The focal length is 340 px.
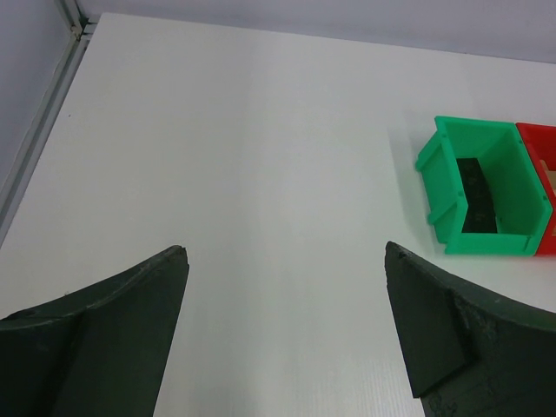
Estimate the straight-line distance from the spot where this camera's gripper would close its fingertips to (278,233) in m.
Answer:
0.285

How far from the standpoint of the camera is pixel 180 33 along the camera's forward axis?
59.4cm

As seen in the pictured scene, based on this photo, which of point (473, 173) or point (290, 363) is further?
point (473, 173)

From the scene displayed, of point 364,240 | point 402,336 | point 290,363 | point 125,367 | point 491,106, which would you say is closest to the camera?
point 125,367

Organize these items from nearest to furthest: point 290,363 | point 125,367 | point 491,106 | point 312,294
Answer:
1. point 125,367
2. point 290,363
3. point 312,294
4. point 491,106

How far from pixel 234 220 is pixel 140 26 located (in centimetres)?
41.6

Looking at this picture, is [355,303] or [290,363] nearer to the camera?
[290,363]

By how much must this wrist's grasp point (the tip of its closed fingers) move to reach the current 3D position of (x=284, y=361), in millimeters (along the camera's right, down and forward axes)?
(1, 145, 214)

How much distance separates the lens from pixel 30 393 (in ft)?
0.204

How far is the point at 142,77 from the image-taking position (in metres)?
0.534

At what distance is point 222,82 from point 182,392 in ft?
1.448

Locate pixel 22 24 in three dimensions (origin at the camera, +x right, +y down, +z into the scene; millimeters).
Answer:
(-380, -269, 491)

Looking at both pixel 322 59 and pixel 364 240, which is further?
pixel 322 59

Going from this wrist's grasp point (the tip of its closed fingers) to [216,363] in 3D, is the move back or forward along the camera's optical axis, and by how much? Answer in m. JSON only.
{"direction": "forward", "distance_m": 0.206}

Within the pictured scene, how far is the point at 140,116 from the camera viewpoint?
0.498 metres

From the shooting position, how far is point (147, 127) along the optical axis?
489mm

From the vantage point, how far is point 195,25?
0.609 metres

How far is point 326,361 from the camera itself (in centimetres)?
36.8

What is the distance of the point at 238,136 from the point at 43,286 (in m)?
0.305

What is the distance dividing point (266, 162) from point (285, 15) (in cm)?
31.3

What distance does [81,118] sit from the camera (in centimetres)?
48.4

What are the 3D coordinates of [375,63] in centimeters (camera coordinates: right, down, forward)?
(17.0, -26.4, 61.4)

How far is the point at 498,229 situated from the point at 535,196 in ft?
0.229

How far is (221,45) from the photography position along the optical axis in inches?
23.24

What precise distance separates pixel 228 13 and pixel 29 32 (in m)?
0.312

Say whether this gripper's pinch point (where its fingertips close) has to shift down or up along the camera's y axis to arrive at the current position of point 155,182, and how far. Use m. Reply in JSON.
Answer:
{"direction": "up", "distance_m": 0.054}

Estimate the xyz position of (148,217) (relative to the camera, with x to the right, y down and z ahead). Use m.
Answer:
(-0.168, 0.011, 0.424)
